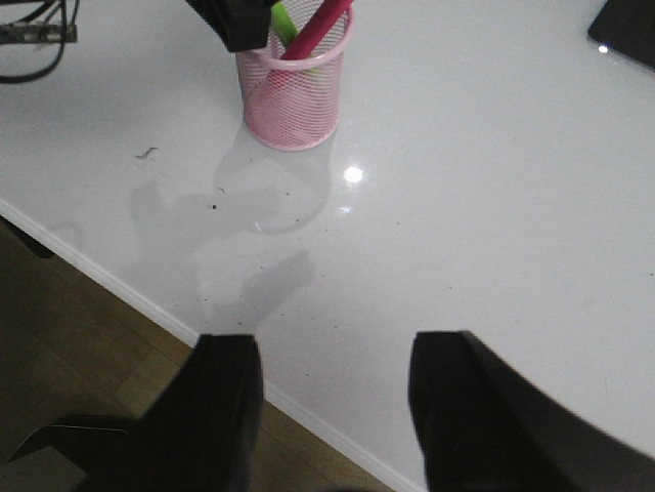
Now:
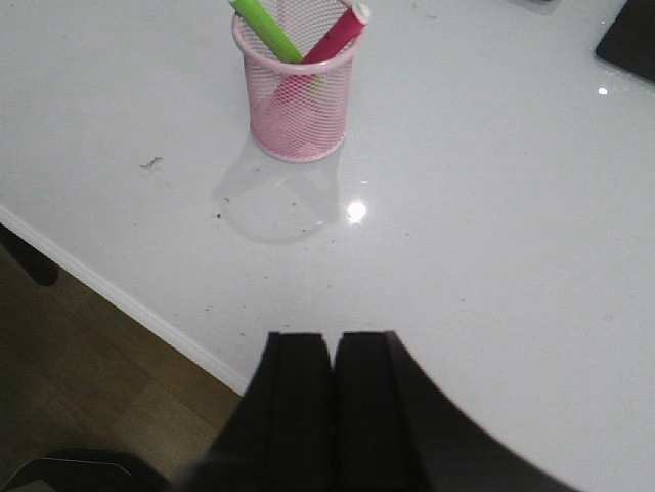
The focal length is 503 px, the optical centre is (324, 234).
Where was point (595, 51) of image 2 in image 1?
[587, 32]
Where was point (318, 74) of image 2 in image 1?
[310, 68]
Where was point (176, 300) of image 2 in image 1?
[175, 291]
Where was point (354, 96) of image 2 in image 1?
[347, 81]
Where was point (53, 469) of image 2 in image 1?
[61, 436]
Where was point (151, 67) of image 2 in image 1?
[142, 51]
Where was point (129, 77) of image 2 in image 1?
[120, 63]
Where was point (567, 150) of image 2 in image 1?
[557, 135]
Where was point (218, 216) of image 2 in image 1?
[213, 207]
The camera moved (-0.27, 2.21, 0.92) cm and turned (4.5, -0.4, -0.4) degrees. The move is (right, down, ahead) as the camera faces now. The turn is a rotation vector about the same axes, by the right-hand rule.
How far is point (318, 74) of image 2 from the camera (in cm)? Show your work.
Same point in image 1: (310, 68)
Lens distortion: small
With the camera's turn undone = (310, 68) rotated by (-4.5, 0.4, 0.4) degrees = (315, 111)
Disparity in y = 111 - 74 = 37 px
Pixels from centre = 111 - 234 = -123 px
Depth = (focal length * move down - pixels from centre * move ahead) / disparity = (503 * 2.21 - (-123) * 0.92) / 37 = (1111.63 - (-113.16)) / 37 = 1224.79 / 37 = 33.1 cm
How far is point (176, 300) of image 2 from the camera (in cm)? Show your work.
Same point in image 1: (175, 291)
Lens distortion: small
With the camera's turn undone = (175, 291) rotated by (-4.5, 0.4, 0.4) degrees = (177, 330)
Disparity in y = 330 - 300 = 30 px
Pixels from centre = 330 - 234 = 96 px
Depth = (focal length * move down - pixels from centre * move ahead) / disparity = (503 * 2.21 - 96 * 0.92) / 30 = (1111.63 - 88.32) / 30 = 1023.31 / 30 = 34.1 cm
